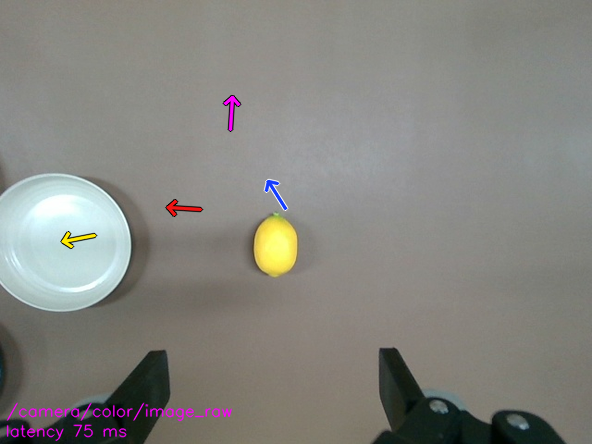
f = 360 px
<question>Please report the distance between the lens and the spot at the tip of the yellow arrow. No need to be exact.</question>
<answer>approximately 52 cm</answer>
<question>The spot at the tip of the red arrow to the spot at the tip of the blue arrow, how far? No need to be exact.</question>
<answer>approximately 15 cm</answer>
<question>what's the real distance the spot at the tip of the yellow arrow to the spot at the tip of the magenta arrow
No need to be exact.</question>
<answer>approximately 33 cm</answer>
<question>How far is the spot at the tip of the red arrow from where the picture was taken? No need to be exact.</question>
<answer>approximately 53 cm</answer>
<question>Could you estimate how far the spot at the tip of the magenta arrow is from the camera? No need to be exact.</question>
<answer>approximately 53 cm</answer>
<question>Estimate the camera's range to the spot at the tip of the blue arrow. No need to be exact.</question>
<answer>approximately 54 cm</answer>
